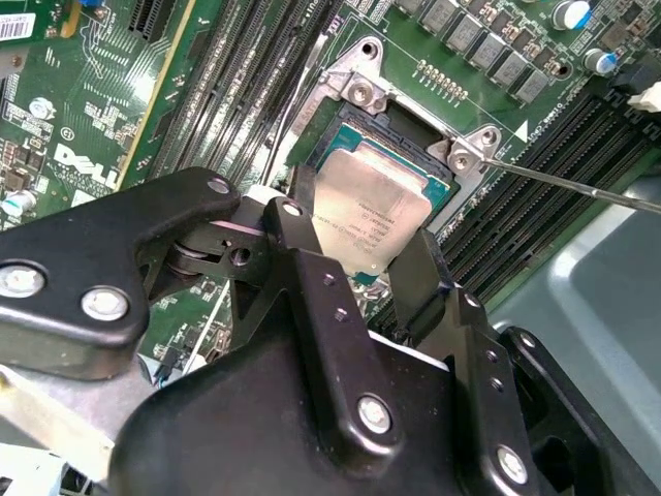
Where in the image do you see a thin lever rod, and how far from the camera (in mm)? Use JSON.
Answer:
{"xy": [578, 186], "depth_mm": 113}

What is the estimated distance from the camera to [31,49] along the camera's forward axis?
0.469ft

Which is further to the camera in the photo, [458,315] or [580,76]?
[580,76]

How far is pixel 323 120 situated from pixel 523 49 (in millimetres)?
73

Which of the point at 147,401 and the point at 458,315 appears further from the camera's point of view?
the point at 458,315

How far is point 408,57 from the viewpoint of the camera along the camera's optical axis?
0.142m

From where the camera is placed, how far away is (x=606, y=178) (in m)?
0.160

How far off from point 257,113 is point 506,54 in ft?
0.291

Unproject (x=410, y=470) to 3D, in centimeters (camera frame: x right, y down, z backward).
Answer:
(1.3, 3.5, -6.4)

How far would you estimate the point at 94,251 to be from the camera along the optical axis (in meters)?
0.068

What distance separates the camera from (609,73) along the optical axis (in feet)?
0.463

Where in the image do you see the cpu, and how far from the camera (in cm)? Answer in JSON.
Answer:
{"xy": [373, 211], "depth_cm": 14.7}

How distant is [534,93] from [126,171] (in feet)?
0.460

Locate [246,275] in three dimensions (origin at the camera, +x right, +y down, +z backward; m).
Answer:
(-0.022, 0.008, -0.108)

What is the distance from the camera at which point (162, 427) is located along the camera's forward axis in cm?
5.1

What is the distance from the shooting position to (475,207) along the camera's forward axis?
0.170 m

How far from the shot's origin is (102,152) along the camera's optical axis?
163 mm

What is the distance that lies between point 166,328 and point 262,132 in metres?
0.118

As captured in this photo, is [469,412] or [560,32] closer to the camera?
[469,412]
